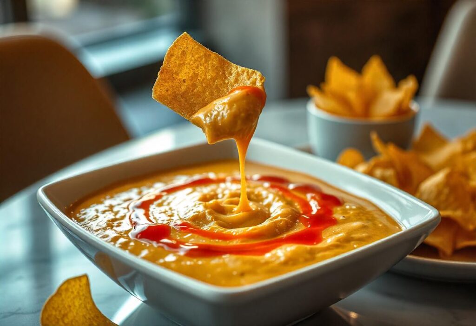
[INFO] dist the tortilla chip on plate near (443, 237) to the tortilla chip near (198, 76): 16.9 centimeters
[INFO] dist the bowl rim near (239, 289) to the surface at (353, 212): 13.1 centimeters
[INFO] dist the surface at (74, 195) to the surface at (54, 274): 4.9 centimeters
